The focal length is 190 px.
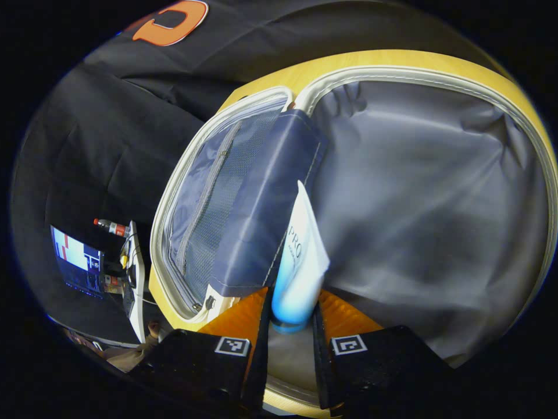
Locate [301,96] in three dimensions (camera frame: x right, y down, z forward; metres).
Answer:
(0.016, -0.106, 0.125)

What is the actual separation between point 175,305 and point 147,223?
1083mm

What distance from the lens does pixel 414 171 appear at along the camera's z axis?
110 mm

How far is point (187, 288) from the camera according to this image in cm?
16.6

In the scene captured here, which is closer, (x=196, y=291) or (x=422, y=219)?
(x=422, y=219)

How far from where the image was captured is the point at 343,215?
13.9 cm

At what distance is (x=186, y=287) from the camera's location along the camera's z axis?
168 mm

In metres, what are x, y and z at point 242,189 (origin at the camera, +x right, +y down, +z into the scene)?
(-0.025, -0.015, 0.124)

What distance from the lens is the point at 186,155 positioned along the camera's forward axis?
0.860 feet

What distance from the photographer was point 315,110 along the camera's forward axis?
5.19 inches

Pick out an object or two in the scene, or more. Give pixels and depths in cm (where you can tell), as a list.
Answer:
- suitcase (434, 192): 9.7 cm
- tube (300, 262): 8.8 cm
- small lit screen (77, 261)

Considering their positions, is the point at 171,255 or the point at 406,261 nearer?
the point at 406,261

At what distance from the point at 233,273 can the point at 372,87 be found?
0.204 m

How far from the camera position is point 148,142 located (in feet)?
2.020

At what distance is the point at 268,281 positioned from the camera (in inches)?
4.85

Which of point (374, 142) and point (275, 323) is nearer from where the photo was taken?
point (275, 323)

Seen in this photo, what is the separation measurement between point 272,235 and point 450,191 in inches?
5.30

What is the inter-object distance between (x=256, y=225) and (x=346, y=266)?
0.247 ft
